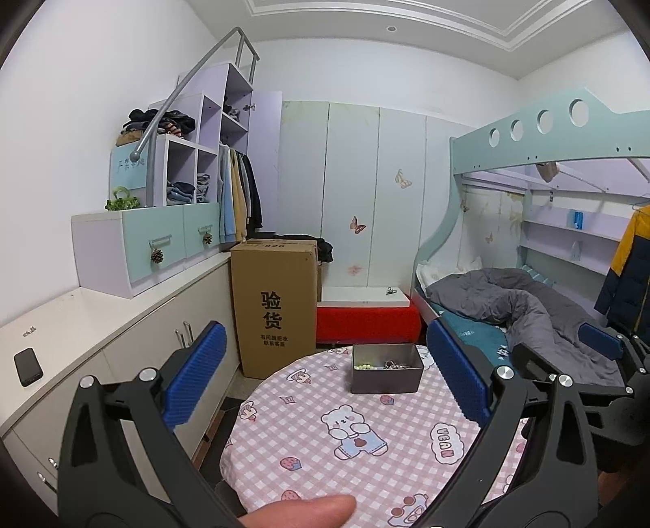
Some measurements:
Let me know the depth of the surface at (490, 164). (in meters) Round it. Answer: I'd say 1.24 meters.
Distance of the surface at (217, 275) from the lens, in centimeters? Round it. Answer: I'd estimate 113 centimeters.
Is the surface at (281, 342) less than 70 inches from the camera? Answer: Yep
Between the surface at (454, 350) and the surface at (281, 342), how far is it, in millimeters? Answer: It's about 1368 millimeters.
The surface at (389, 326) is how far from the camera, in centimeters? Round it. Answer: Roughly 169 centimeters from the viewpoint.
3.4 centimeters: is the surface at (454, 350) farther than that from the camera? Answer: Yep
